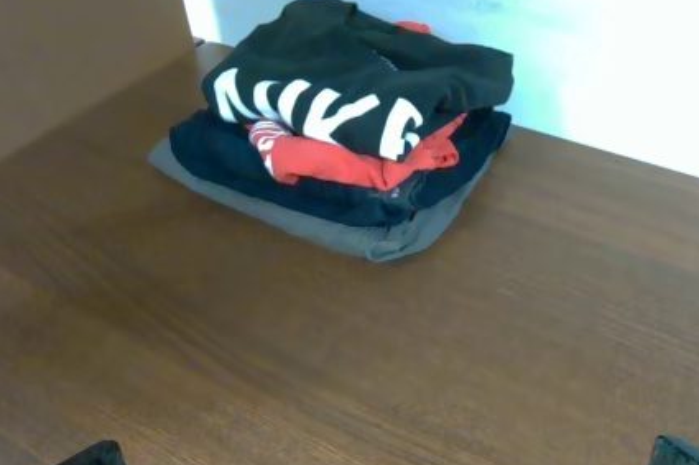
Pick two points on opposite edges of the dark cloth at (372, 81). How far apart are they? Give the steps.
True span ≈ 23.5 cm
Edges: (236, 48), (479, 108)
Span in the image = √((479 − 236)² + (108 − 48)²) = 250 px
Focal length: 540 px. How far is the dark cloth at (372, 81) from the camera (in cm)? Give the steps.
Distance = focal length × true span / span in the image = 540 × 23.5 / 250 = 50.8 cm
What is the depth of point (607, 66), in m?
0.52
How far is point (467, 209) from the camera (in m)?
0.51
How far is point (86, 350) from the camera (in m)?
0.39
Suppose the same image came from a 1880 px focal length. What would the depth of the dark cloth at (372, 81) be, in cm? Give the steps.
Distance = focal length × true span / span in the image = 1880 × 23.5 / 250 = 176.7 cm
